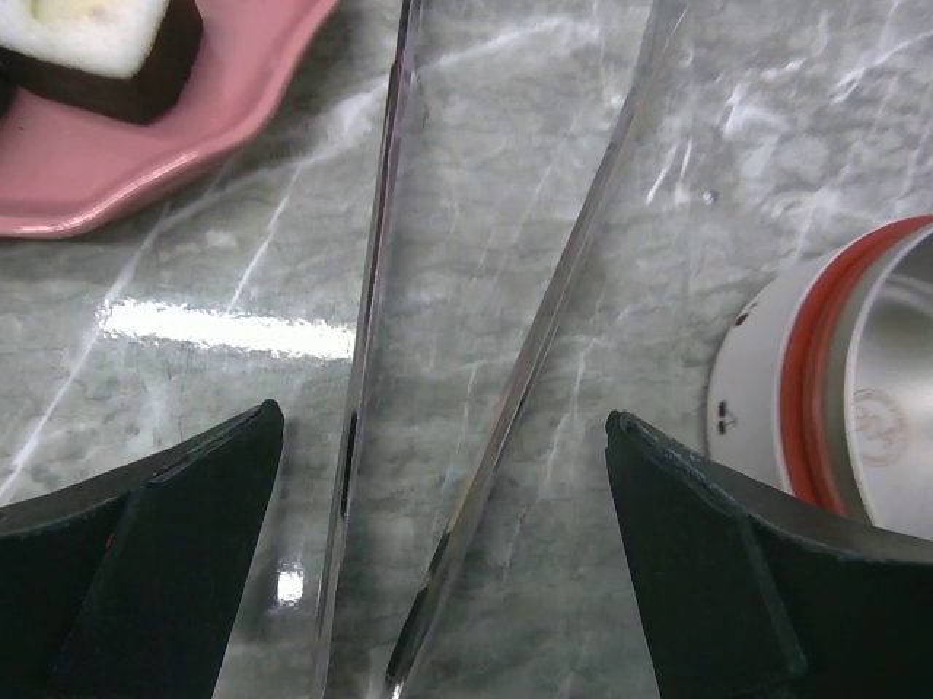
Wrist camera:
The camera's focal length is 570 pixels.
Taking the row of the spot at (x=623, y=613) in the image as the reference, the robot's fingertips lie above it.
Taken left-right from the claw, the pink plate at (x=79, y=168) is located 0.100 metres left.
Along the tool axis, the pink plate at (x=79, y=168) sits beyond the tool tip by 0.055 metres.
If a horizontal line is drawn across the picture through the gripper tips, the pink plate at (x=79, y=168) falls above it.
